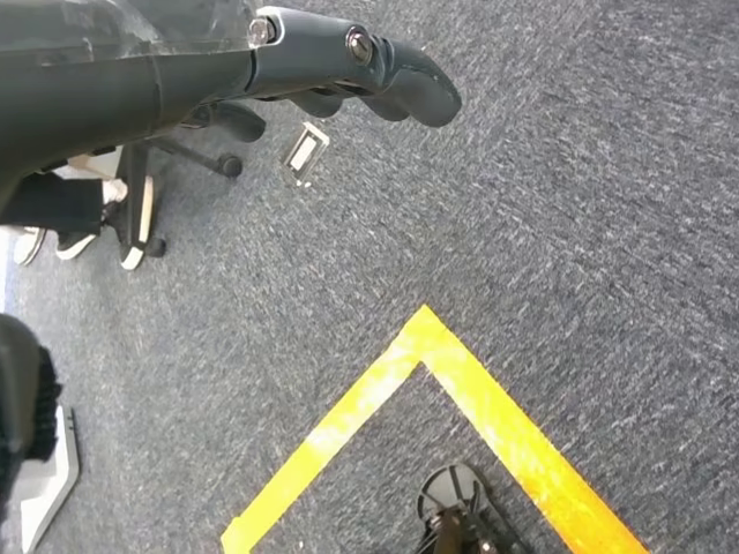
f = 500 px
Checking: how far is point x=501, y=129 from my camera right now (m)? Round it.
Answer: ~0.79 m.
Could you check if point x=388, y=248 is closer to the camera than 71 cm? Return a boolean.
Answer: False
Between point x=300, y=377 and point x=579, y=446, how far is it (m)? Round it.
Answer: ~0.52 m.
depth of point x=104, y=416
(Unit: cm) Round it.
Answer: ~151 cm.
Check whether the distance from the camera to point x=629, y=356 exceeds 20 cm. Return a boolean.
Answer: True
